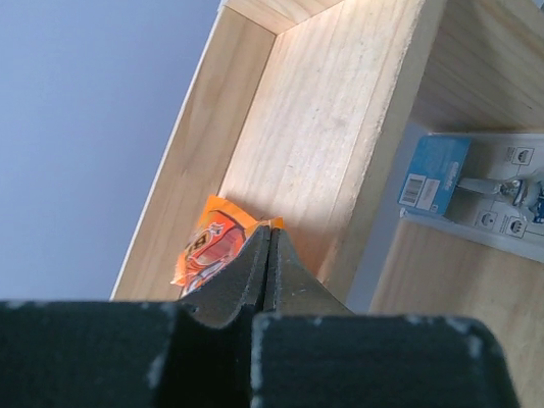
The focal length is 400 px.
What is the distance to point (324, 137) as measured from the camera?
21.6 centimetres

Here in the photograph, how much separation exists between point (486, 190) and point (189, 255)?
0.26 metres

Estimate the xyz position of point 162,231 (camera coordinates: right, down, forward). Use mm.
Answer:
(-87, 21, 326)

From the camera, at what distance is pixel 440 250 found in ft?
1.26

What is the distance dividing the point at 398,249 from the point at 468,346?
424 mm

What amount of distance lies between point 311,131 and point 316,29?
8.7 cm

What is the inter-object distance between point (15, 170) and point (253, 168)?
29.7cm

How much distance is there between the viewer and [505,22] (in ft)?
0.69

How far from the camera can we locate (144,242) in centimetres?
32.2

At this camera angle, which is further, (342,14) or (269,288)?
(342,14)

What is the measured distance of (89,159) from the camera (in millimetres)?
458

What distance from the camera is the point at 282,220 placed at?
0.21m

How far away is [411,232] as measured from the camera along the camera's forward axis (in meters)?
0.42

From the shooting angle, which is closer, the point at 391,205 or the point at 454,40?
the point at 454,40

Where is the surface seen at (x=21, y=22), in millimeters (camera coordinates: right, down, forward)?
(-246, -179, 394)

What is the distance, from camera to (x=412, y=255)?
414 millimetres

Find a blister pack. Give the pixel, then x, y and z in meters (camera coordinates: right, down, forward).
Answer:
(505, 193), at (0.196, -0.009, 0.324)

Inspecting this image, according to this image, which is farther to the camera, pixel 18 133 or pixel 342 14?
pixel 18 133

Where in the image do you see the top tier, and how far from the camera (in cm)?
[322, 126], 22.2 cm
